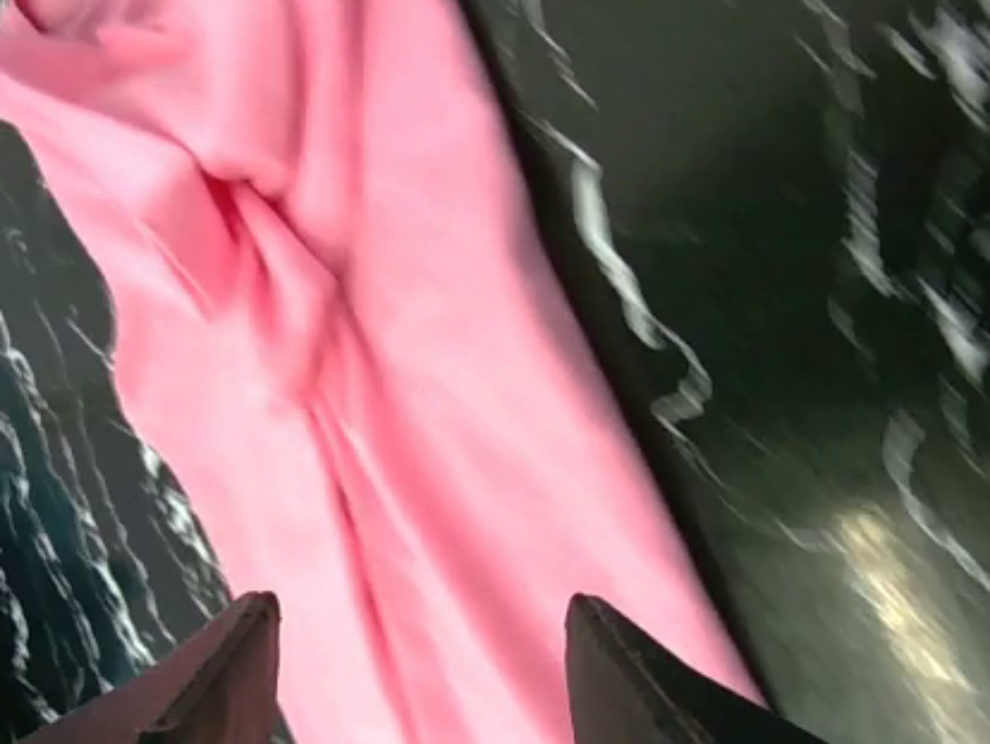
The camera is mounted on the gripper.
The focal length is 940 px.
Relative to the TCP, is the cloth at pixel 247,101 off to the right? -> No.
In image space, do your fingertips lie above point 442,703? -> Yes.
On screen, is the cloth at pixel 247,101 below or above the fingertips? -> Above.
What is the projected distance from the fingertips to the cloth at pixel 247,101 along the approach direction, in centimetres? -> Around 18.8 cm.
